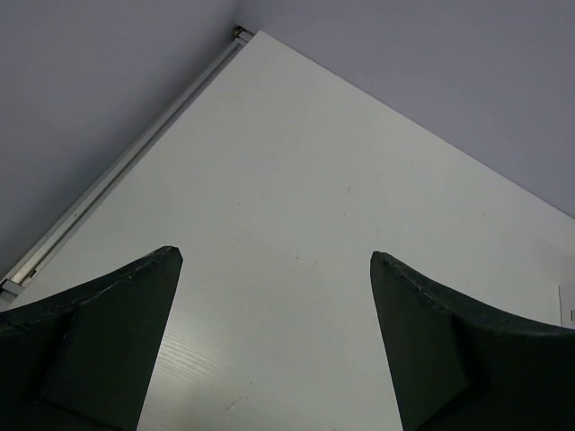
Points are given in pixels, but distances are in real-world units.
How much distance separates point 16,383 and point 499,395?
0.086 meters

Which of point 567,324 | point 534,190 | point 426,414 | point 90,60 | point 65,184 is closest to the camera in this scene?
point 426,414

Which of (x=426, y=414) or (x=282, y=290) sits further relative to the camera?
(x=282, y=290)

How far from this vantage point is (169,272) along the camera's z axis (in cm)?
13.9

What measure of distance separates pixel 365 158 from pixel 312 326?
0.331 metres

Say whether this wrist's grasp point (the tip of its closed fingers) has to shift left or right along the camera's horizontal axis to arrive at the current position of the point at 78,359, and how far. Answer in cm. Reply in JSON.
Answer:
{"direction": "left", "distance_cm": 4.2}

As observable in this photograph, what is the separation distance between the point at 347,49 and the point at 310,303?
1.650 ft

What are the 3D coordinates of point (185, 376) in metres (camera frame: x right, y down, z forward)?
(-0.113, 0.175, 0.389)

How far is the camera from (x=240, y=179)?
0.535 meters

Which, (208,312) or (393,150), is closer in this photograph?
(208,312)

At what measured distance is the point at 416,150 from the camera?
709 millimetres

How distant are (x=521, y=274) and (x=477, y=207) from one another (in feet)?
0.474

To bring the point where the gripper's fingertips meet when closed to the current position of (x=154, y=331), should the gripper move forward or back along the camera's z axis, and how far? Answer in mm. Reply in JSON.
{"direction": "back", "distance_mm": 25}

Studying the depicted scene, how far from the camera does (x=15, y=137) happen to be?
1.100 ft

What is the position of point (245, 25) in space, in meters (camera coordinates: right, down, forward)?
(-0.087, -0.403, 0.730)

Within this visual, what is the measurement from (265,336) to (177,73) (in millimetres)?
451

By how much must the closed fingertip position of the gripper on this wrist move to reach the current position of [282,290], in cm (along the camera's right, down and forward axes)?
(-0.1, 8.0, 32.5)

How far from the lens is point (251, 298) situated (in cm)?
45.5

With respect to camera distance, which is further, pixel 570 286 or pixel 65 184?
pixel 570 286

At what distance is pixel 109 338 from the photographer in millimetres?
94

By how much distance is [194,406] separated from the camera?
1.243 ft

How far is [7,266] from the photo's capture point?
1.306 ft

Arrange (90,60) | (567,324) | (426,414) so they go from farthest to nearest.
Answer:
(567,324) → (90,60) → (426,414)

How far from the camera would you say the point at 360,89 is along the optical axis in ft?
2.440

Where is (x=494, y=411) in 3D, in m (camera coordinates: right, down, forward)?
(0.038, 0.036, 0.064)

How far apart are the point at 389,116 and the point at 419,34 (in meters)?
0.160

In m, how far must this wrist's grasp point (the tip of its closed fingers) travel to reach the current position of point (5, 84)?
0.307
